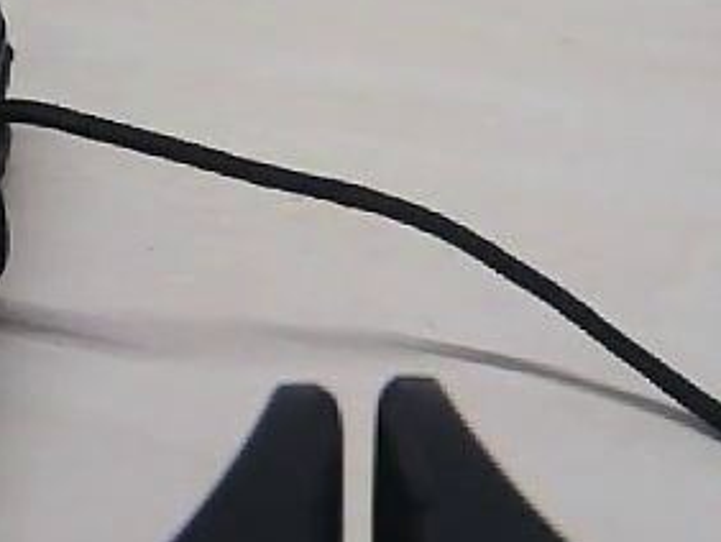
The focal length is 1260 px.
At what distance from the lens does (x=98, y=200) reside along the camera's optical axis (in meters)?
0.450

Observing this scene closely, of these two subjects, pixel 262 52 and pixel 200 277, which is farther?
pixel 262 52

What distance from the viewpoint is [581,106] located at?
0.533 metres

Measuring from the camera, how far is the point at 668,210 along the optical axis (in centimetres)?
47.8

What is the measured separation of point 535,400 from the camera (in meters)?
0.391

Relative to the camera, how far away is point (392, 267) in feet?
1.429

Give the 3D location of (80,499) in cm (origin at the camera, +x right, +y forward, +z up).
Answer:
(-7.6, 34.6, -6.2)

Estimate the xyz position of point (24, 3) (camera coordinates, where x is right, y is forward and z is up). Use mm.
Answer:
(-153, 562, 121)

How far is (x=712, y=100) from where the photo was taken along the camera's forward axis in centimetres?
54.6

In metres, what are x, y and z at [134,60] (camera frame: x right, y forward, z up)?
(-0.097, 0.531, 0.090)

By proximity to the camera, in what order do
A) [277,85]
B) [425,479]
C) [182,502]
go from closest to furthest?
[425,479] → [182,502] → [277,85]

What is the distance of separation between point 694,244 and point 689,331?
0.165ft

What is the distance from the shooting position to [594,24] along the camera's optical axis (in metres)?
0.596

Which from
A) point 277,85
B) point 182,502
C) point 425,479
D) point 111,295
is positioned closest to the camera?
point 425,479

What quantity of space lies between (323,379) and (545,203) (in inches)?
5.19

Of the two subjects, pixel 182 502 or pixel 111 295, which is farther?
pixel 111 295

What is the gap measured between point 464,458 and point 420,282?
0.330 metres

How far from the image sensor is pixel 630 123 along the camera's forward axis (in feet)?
1.722

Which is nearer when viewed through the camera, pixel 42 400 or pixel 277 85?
pixel 42 400

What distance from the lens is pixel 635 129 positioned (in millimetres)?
522

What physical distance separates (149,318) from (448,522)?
0.323 m

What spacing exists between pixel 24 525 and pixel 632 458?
6.81 inches

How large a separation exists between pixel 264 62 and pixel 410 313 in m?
0.172
